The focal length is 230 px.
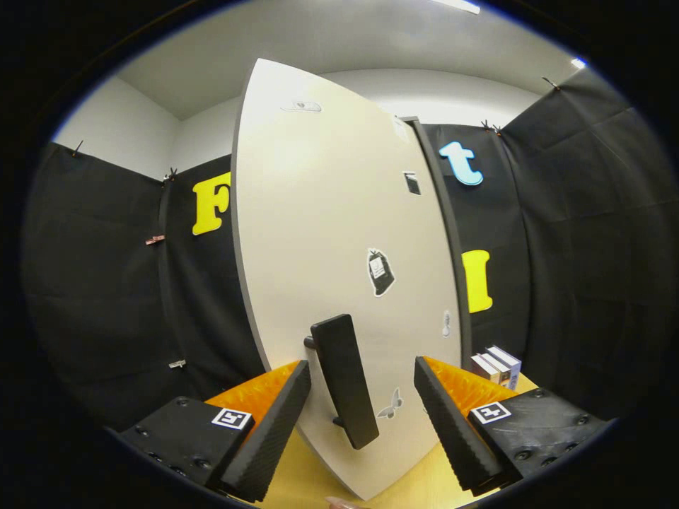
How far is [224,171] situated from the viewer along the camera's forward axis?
91.0 cm

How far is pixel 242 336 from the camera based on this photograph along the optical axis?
0.795m

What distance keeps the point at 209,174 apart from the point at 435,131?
109.5cm

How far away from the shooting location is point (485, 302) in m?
0.840

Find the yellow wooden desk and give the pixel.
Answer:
[308, 477]

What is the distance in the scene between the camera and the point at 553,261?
0.678 meters

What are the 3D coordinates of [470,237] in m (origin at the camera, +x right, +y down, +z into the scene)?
(0.545, -0.086, 0.858)

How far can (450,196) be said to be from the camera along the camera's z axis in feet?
2.857

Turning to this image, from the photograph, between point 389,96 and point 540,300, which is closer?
point 540,300

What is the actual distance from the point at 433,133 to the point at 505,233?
2.067 feet

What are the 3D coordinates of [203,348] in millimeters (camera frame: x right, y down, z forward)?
(-594, 445, 790)

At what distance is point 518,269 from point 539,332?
0.391 meters

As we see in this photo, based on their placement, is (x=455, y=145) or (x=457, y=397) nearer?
(x=457, y=397)

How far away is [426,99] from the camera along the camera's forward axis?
0.931 m

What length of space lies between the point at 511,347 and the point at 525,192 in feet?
2.841

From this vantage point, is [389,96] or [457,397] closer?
[457,397]

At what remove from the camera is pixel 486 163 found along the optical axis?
864 millimetres

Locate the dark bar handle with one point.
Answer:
(344, 379)

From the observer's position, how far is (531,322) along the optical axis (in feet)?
2.627

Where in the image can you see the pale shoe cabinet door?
(325, 234)
